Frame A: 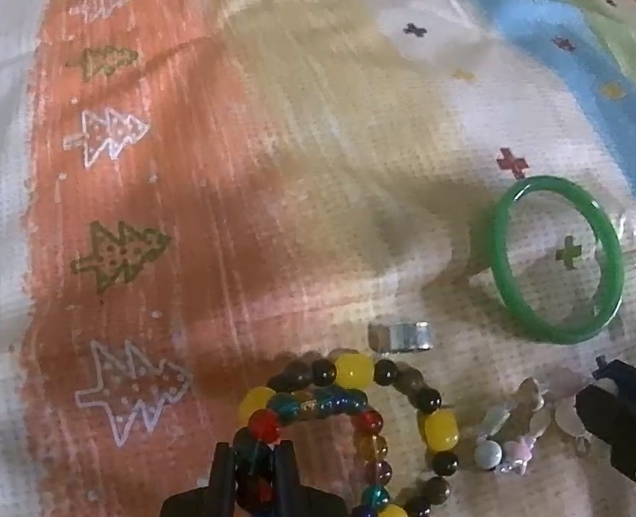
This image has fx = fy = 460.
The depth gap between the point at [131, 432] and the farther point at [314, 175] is 2.3 inches.
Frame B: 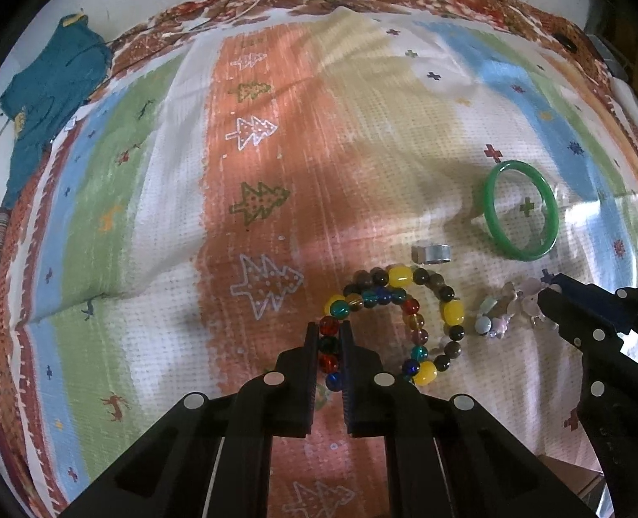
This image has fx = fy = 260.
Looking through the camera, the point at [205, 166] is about 7.1 inches away.
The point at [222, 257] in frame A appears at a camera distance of 6.9 inches.
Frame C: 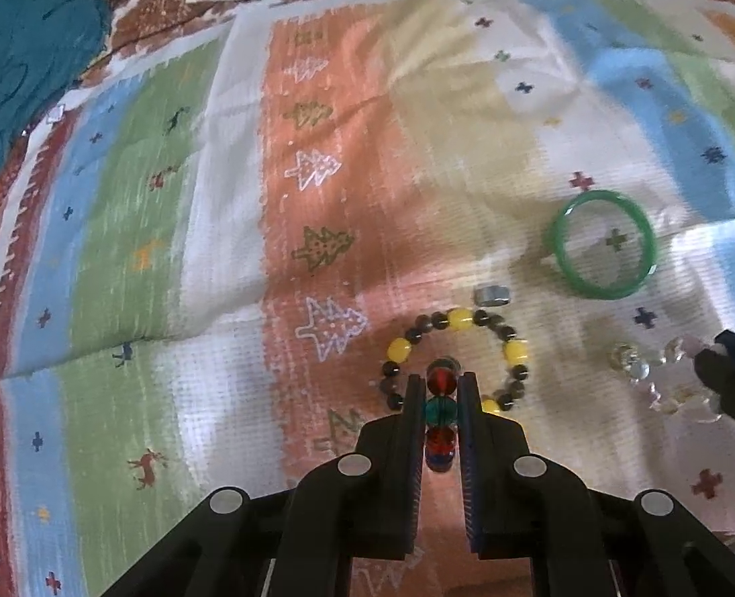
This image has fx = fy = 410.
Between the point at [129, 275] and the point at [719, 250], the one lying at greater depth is the point at [129, 275].
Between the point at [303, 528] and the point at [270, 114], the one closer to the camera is the point at [303, 528].
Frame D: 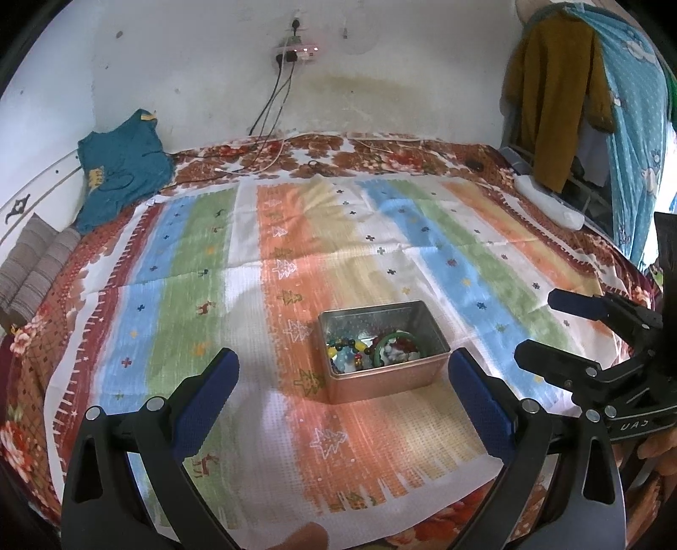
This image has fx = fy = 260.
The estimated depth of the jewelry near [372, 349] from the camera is 13.4 inches.
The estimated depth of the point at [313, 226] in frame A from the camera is 7.2 inches.
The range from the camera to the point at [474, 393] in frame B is 4.6 inches.
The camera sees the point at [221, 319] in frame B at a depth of 5.5 inches.
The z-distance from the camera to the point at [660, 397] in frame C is 7.5 inches.
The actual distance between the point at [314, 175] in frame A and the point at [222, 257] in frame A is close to 2.1 inches.
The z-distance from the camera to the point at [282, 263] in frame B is 5.5 inches.
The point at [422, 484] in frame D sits 7.6 inches from the camera.
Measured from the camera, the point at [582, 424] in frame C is 7.8 inches away.
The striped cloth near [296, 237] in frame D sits 21.1 inches from the camera.
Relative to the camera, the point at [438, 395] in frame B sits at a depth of 4.7 inches.
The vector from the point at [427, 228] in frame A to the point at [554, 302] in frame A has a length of 2.6 inches.
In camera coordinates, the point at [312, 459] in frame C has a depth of 8.3 inches.
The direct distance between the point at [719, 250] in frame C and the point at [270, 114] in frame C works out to 15.1 inches.
